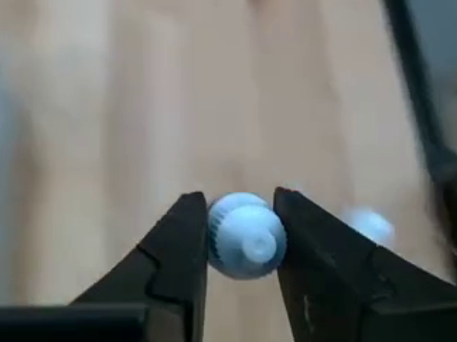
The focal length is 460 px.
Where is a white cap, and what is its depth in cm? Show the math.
Location: (248, 233)
Opposite edges: (245, 192), (248, 278)
Size in pixels = sqrt((248 - 245)^2 + (278 - 192)^2) = 86 px
Actual size ≈ 1.7 cm
Distance from the camera = focal length * actual size / size in pixels = 460 * 1.7 / 86 = 9.1 cm
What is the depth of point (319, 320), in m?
0.075
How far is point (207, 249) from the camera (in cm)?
8.4
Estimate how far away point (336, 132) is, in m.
0.273
